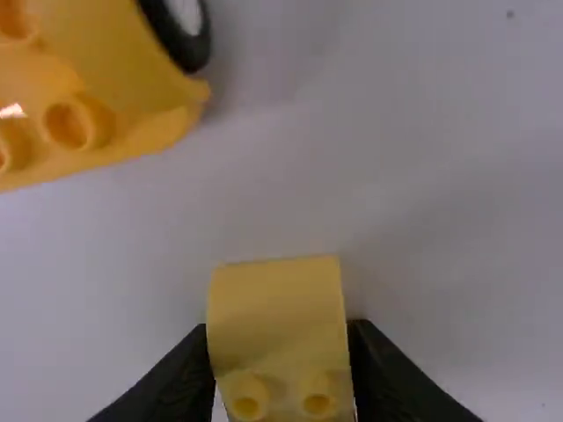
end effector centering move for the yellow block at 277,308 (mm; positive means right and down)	[-2, -21]
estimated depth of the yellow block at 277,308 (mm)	76
